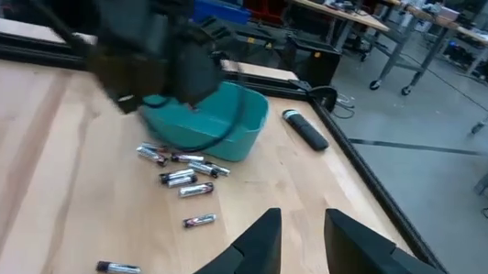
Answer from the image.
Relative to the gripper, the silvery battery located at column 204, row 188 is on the left.
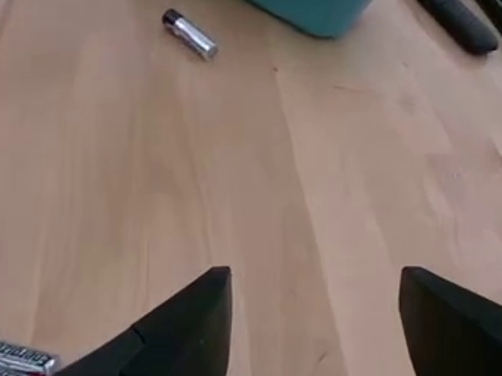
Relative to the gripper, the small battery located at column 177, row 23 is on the left.
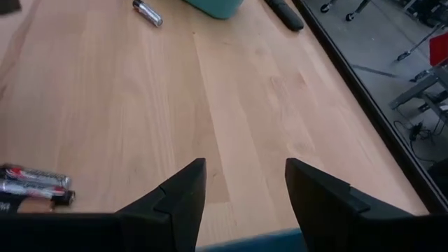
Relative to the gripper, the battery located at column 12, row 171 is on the left.
